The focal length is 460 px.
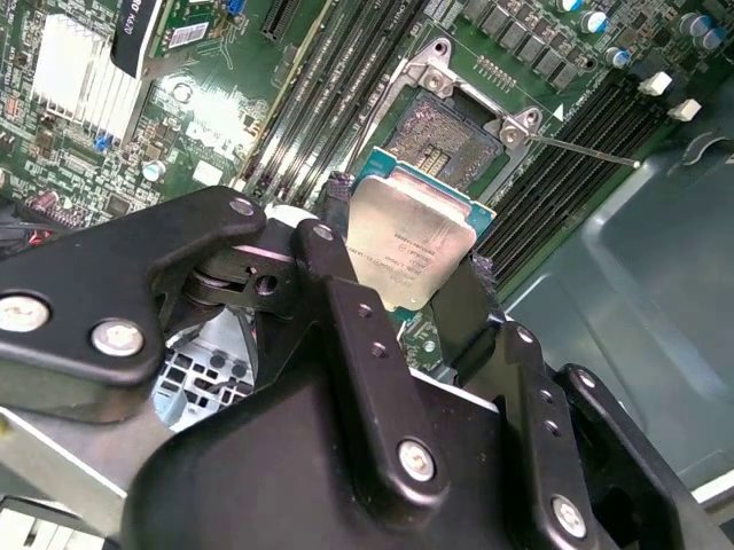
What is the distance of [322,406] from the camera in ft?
0.231

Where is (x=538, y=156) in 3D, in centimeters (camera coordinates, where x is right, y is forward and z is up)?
(8.8, 23.0, 5.9)

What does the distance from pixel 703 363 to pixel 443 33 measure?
169 mm

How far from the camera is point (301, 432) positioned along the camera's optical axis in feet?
0.211

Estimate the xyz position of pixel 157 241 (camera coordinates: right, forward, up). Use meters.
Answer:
(-0.037, 0.081, 0.006)

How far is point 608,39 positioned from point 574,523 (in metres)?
0.211

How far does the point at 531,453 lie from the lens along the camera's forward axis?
0.247 feet

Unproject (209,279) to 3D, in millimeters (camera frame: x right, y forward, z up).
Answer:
(-34, 100, -1)

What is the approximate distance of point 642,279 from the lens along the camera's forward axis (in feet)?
0.662

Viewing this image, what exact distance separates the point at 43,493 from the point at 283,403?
34 millimetres

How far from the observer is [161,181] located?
0.799 ft

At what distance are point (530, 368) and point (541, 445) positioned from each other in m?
0.025

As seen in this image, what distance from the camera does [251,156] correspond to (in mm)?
231

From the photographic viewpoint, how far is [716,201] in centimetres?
18.9

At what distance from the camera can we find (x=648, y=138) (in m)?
0.221

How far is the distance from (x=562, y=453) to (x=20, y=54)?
10.68 inches

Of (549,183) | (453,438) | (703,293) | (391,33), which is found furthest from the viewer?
(549,183)

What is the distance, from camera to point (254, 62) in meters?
0.211

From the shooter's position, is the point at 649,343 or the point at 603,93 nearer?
the point at 649,343

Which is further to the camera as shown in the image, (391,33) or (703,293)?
(391,33)

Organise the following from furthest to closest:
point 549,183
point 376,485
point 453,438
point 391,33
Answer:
point 549,183
point 391,33
point 453,438
point 376,485

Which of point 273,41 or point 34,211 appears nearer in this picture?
point 273,41
